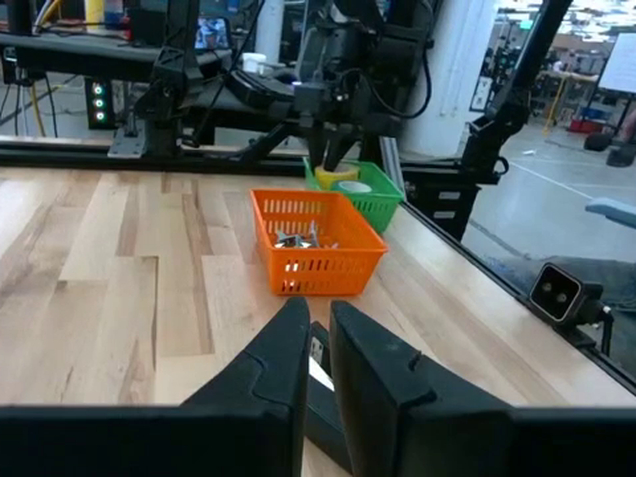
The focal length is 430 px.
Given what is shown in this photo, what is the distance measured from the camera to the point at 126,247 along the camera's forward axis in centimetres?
43.3

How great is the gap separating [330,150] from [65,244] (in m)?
0.34

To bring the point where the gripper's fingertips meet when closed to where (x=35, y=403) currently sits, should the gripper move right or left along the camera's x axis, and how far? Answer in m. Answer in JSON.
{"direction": "left", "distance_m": 0.176}

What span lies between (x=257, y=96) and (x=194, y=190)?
0.37 meters

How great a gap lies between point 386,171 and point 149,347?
50.2 cm

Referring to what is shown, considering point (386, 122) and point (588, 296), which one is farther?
point (386, 122)

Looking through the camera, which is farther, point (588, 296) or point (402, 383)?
point (588, 296)

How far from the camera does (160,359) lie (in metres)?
0.30

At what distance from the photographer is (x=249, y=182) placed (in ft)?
2.19

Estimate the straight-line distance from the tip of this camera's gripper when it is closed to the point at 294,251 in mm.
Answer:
264

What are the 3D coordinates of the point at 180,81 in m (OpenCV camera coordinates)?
(-0.199, -0.227, 0.604)

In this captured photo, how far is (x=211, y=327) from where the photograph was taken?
0.34 m

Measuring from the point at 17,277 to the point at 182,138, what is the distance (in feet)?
1.31

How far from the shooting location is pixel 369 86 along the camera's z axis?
0.54 metres

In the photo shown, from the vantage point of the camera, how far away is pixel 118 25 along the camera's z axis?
1.13 metres

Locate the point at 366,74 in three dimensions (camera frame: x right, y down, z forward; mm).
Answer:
(60, -207, 552)

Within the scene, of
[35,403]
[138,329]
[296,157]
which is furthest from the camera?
[296,157]

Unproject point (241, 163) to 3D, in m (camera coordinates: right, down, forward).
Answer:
(-0.127, -0.123, 0.699)

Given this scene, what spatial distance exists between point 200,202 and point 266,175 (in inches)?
6.74

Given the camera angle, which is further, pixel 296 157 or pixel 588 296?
pixel 296 157

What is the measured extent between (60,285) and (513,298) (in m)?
0.45

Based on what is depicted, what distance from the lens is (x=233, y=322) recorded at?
1.166 ft

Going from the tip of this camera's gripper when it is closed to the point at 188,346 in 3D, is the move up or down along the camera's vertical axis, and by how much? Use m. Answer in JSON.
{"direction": "down", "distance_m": 0.063}

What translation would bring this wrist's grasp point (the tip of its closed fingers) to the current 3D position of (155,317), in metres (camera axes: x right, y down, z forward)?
(-0.135, 0.045, 0.234)

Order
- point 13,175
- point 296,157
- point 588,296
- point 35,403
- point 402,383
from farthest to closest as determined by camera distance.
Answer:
point 296,157, point 13,175, point 588,296, point 35,403, point 402,383

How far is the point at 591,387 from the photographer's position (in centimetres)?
34.9

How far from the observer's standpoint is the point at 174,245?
1.489 ft
